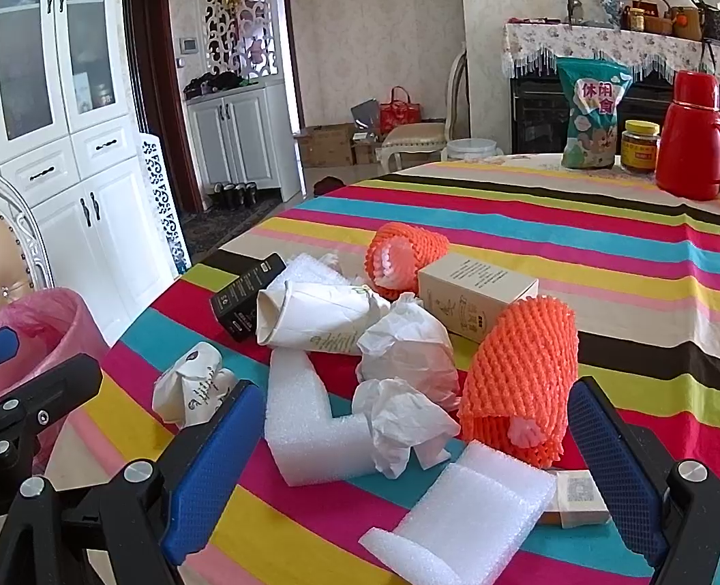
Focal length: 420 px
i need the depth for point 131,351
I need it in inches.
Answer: 16.4 inches
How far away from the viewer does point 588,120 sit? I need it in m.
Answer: 0.689 meters
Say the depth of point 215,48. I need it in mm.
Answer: 3091 millimeters
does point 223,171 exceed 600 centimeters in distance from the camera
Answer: no
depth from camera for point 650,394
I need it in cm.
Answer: 26.1 centimeters
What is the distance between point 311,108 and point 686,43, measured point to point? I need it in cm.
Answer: 360.5 centimeters
